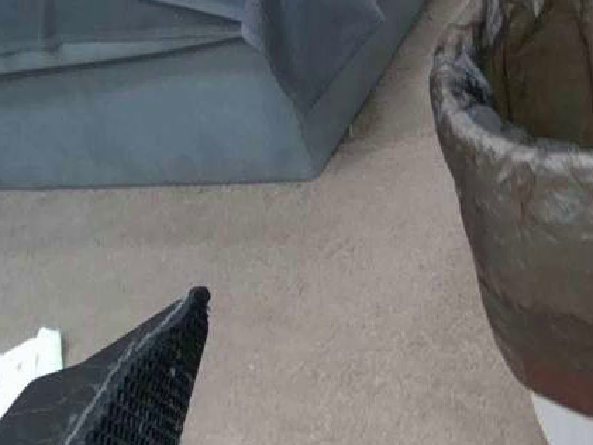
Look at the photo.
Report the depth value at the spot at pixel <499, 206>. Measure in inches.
15.4 in

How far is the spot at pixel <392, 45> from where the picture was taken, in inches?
44.2 in

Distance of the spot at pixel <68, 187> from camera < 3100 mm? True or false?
true

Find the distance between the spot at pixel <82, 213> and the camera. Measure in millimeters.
1154 mm

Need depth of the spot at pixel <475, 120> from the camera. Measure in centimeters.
41.2 cm

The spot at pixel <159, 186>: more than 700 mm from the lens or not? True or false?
true

